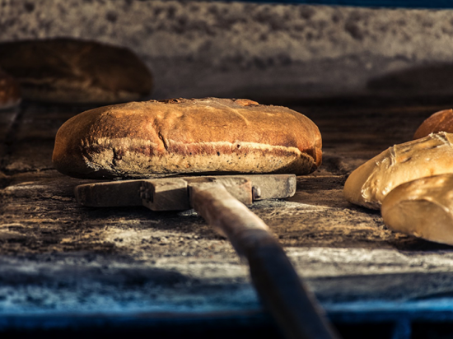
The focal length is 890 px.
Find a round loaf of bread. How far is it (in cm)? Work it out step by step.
Position in the image: (186, 140)
Edge pixels: (55, 142), (319, 137)
Size in pixels = sqrt((319 - 55)^2 + (142 - 137)^2) = 264 px
Real size ≈ 30.0 cm
Depth = focal length * real size / size in pixels = 890 * 30.0 / 264 = 101.1 cm
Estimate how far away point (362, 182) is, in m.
0.98
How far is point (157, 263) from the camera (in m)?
0.81
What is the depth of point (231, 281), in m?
0.78
